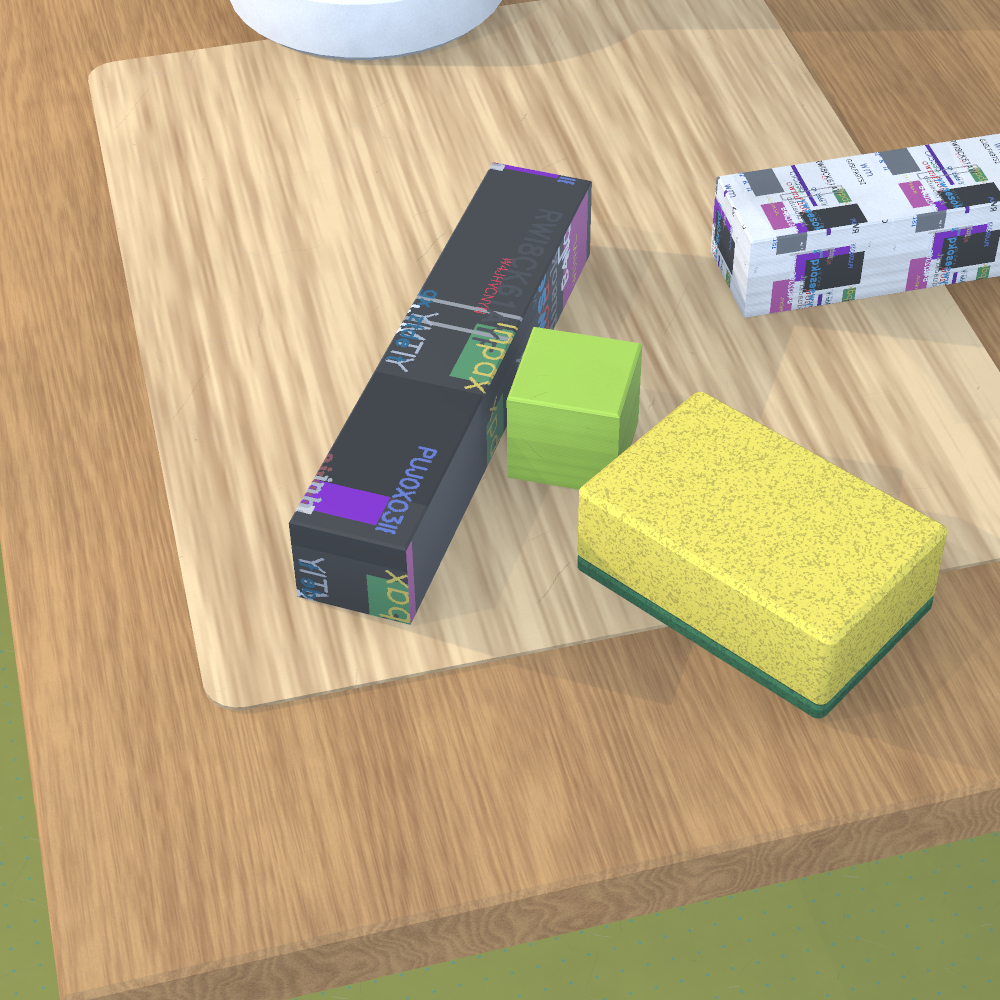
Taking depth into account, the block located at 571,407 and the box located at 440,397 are five centimetres apart.
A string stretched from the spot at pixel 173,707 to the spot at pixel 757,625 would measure nineteen centimetres.
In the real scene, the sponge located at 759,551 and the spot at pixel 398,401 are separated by fourteen centimetres, point to point.
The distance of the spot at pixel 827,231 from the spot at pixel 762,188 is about three centimetres.
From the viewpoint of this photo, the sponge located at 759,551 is sixty-five centimetres away.
